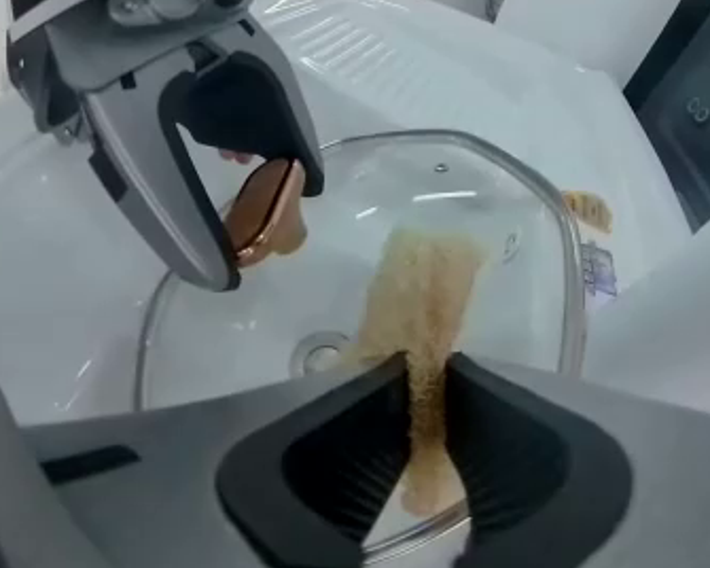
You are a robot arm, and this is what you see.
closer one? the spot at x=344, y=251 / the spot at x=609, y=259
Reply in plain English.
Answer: The spot at x=609, y=259 is nearer the lens.
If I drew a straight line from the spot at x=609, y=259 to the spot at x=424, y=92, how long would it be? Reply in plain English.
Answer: approx 262 mm
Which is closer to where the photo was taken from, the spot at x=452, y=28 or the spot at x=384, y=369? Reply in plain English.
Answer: That would be the spot at x=384, y=369.
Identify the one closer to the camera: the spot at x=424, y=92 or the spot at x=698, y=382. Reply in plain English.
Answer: Should be the spot at x=698, y=382.
